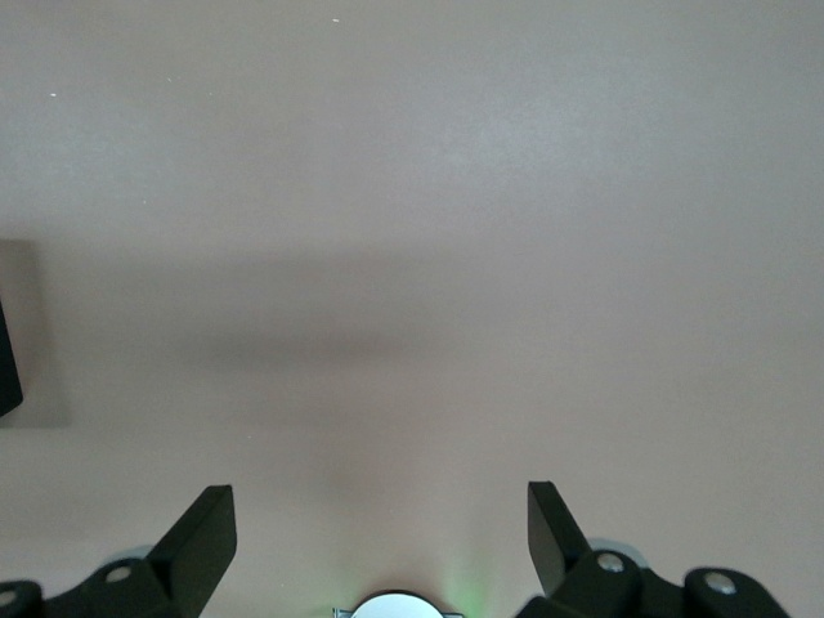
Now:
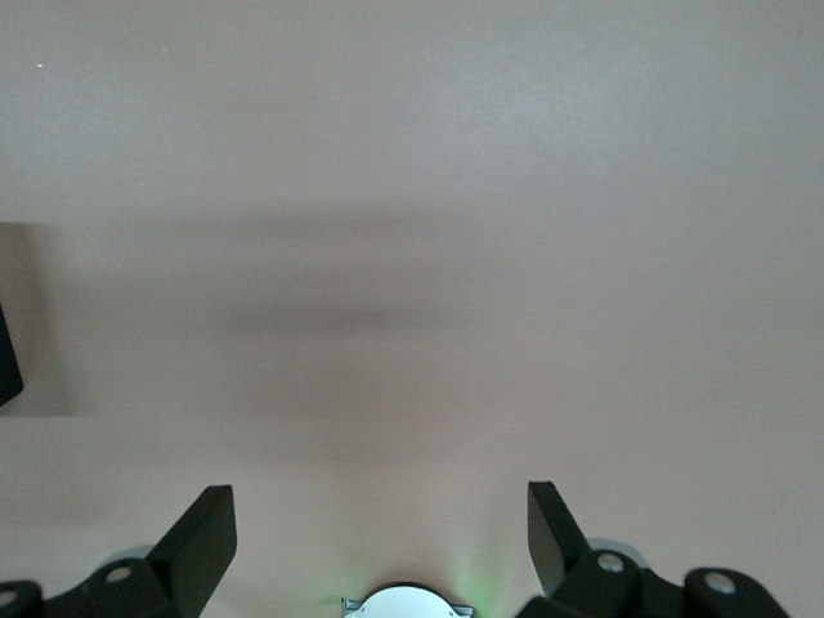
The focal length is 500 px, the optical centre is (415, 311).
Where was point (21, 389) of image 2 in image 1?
[20, 401]
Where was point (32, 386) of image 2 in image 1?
[31, 399]
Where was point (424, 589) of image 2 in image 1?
[414, 596]
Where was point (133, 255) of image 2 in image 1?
[134, 270]
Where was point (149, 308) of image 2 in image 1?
[149, 320]
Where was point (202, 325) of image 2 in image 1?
[199, 336]
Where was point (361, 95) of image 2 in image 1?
[350, 120]
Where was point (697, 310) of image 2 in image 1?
[666, 317]
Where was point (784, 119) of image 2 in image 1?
[735, 140]
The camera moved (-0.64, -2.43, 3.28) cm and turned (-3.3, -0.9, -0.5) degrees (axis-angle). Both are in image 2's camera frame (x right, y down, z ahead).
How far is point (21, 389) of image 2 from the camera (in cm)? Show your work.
Match in image 1: (20, 401)
Lens distortion: small
With the camera's turn undone = (20, 401) rotated by (3.3, 0.9, 0.5) degrees = (35, 367)
Shift in y = 367 - 389 = -22 px
Pixels from centre = 367 - 311 = 56 px
Depth = (focal length * move down - pixels from centre * move ahead) / shift = (500 * (-2.43) - 56 * 3.28) / (-22) = (-1215 - 183.68) / (-22) = -1398.68 / (-22) = 63.6 cm
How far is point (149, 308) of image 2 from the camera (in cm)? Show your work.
Match in image 1: (149, 320)
Lens distortion: small
With the camera's turn undone = (149, 320) rotated by (3.3, 0.9, 0.5) degrees = (159, 289)
Shift in y = 289 - 308 = -19 px
Pixels from centre = 289 - 311 = -22 px
Depth = (focal length * move down - pixels from centre * move ahead) / shift = (500 * (-2.43) - (-22) * 3.28) / (-19) = (-1215 - (-72.16)) / (-19) = -1142.84 / (-19) = 60.1 cm
